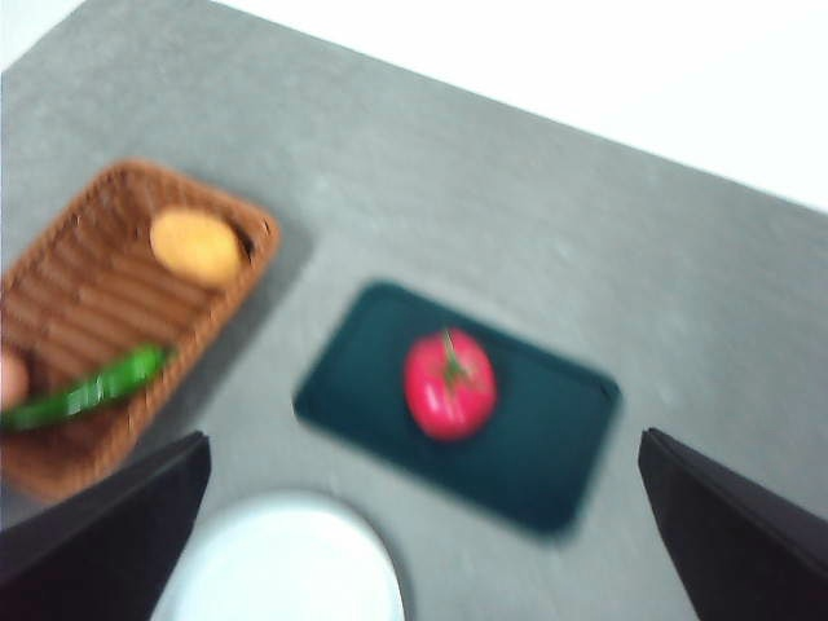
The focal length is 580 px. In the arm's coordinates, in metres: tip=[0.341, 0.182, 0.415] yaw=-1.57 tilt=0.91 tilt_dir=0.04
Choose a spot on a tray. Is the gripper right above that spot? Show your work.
Tray: at (556, 446)
Going straight down, the gripper lands at: (444, 602)
Gap right in the image ≈ 0.099 m
Gap up in the image ≈ 0.120 m
Image right, in the arm's axes = (cos(yaw), sin(yaw)) = (cos(-1.57), sin(-1.57)) = (0.001, -1.000)
Image up, in the arm's axes = (-sin(yaw), cos(yaw)) = (1.000, 0.001)
Move = gap right · image right + gap up · image up = 0.099 · (0.001, -1.000) + 0.120 · (1.000, 0.001) = (0.120, -0.099) m
Target = tip + move = (0.341, 0.182) + (0.120, -0.099) = (0.461, 0.083) m
Distance to move = √(0.120² + (-0.099)²) = 0.156 m
Lined up (within 0.02 m)? 0.156 ≥ 0.02, so no
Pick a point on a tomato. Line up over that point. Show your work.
Tomato: at (449, 383)
Going straight down, the gripper lands at: (444, 602)
Gap right in the image ≈ 0.006 m
Gap up in the image ≈ 0.148 m
Image right, in the arm's axes = (cos(yaw), sin(yaw)) = (cos(-1.57), sin(-1.57)) = (0.001, -1.000)
Image up, in the arm's axes = (-sin(yaw), cos(yaw)) = (1.000, 0.001)
Move = gap right · image right + gap up · image up = 0.006 · (0.001, -1.000) + 0.148 · (1.000, 0.001) = (0.148, -0.006) m
Target = tip + move = (0.341, 0.182) + (0.148, -0.006) = (0.489, 0.176) m
Distance to move = √(0.148² + (-0.006)²) = 0.148 m
Lined up to begin with (within 0.02 m)? 0.148 ≥ 0.02, so no
